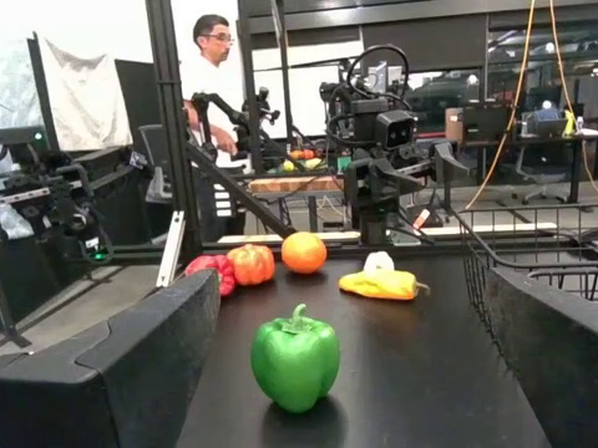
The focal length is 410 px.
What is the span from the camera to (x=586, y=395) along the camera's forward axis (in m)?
0.07

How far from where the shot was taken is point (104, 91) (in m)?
3.68

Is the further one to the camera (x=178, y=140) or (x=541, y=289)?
(x=178, y=140)

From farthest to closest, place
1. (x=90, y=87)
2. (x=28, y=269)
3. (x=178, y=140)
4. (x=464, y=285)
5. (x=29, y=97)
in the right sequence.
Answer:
(x=90, y=87) > (x=29, y=97) > (x=28, y=269) > (x=178, y=140) > (x=464, y=285)

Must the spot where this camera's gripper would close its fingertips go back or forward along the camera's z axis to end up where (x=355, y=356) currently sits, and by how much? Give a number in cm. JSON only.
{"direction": "forward", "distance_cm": 33.4}

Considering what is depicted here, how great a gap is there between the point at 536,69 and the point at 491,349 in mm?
4693

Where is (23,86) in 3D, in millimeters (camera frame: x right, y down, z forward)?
(-1976, -989, 3006)

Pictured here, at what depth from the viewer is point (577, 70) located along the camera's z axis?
158.78 inches

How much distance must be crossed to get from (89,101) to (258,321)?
11.988ft

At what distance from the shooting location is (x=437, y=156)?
0.58 metres

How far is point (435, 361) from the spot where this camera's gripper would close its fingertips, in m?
0.36

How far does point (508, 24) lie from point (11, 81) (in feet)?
14.71

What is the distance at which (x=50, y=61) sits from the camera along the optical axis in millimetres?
3249

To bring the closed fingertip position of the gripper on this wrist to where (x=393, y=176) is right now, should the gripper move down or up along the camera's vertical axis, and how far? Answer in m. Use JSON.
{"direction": "up", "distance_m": 0.084}

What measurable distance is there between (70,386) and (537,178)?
17.036 feet

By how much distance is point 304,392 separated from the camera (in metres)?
0.34

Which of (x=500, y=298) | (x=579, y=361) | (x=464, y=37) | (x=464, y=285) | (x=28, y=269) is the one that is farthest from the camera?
(x=464, y=37)

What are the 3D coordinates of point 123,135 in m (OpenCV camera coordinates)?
(-1.623, -0.831, 3.860)

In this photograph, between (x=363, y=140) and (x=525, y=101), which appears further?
(x=525, y=101)

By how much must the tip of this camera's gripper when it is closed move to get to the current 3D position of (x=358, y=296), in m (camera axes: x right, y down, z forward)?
(0.071, 0.089, 0.486)

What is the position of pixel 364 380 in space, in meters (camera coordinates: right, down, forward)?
(0.066, 0.157, 0.401)

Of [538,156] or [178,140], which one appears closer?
[178,140]

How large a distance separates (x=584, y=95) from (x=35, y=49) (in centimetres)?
509.5

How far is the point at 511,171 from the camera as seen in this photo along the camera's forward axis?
445.7cm

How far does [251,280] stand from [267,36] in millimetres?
4464

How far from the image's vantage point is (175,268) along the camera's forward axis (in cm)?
75.3

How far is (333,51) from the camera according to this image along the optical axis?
4683 mm
